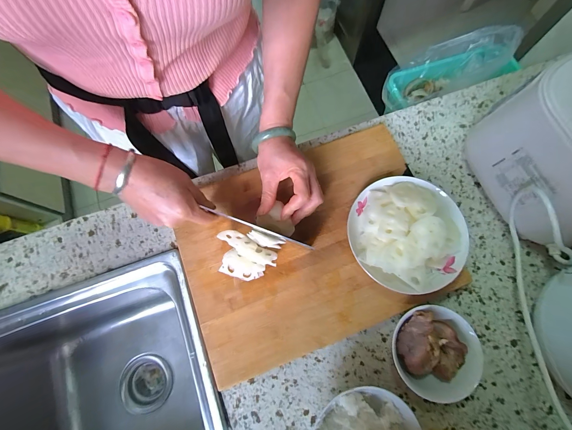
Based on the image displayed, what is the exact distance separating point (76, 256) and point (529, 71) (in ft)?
2.96

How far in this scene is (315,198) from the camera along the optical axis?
0.36 metres

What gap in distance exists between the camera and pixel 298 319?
379 mm

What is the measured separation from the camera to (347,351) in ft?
1.28

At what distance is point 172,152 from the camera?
42.3 centimetres

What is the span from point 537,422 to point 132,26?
0.65 m

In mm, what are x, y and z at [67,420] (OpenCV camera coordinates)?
(-434, 409, 523)

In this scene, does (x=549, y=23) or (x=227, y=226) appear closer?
(x=227, y=226)

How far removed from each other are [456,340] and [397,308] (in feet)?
0.26

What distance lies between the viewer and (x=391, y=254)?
1.185 feet

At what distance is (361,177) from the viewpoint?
44.1 cm

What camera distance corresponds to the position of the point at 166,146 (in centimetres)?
40.8

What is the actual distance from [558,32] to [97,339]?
1333mm

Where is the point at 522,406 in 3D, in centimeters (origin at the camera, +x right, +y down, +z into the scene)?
(33.0, 26.7, 36.7)

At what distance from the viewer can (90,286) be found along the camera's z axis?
1.363ft

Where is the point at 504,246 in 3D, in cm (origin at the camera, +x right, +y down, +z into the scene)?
(35.6, 5.1, 42.8)

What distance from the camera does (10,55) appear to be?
0.54 meters

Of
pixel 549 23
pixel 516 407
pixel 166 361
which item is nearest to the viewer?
pixel 516 407

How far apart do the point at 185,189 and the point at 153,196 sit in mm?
36

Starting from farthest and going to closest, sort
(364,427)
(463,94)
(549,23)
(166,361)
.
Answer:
1. (549,23)
2. (166,361)
3. (463,94)
4. (364,427)

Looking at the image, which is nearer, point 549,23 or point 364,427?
point 364,427

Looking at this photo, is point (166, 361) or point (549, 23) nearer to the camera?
point (166, 361)

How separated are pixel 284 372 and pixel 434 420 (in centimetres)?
21.7
